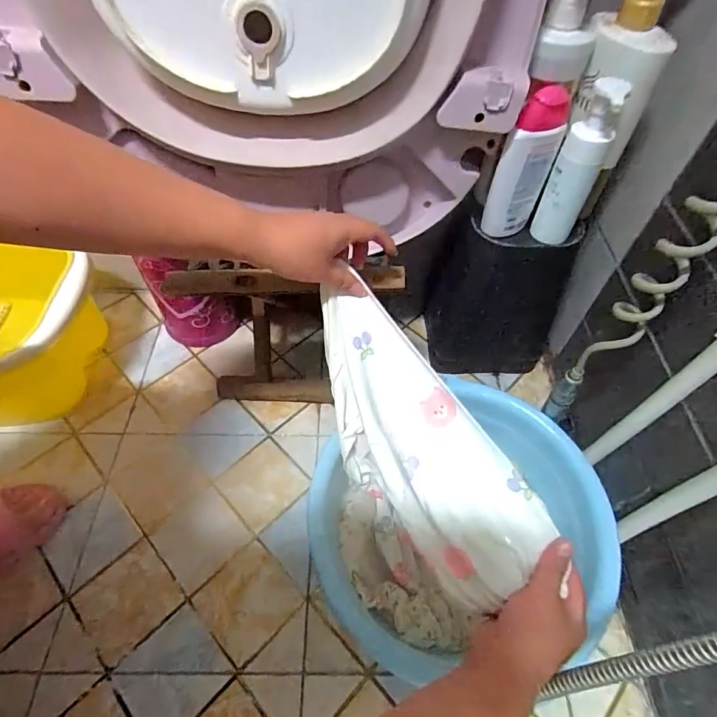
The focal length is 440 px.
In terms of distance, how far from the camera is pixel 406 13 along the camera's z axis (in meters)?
0.385

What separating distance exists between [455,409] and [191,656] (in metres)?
0.431

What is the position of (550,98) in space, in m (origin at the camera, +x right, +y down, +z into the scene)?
(0.189, -0.256, 0.430)

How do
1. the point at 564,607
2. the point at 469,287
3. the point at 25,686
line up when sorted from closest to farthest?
the point at 564,607 < the point at 25,686 < the point at 469,287

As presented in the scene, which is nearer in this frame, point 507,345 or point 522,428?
point 522,428

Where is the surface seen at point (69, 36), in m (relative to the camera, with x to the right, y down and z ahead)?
(-0.264, -0.295, 0.399)

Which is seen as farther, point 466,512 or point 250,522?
point 250,522

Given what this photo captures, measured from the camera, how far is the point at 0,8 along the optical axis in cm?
39.5

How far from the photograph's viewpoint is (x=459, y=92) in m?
0.415

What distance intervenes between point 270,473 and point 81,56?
52.8 centimetres

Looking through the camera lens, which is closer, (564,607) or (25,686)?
(564,607)

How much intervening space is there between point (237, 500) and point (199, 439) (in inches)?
4.81

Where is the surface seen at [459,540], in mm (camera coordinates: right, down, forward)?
(91, 164, 394)

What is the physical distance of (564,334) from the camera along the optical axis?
0.671 meters

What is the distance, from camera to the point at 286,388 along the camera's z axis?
702mm

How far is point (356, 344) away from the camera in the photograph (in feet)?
1.466

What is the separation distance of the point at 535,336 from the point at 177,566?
0.615m

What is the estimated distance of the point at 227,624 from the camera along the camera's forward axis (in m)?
0.535

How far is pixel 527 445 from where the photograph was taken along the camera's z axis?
56.2 cm

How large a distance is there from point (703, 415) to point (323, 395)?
1.573 feet

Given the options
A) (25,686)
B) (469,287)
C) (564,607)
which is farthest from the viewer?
(469,287)

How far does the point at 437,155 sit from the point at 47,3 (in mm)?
381

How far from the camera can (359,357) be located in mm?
449
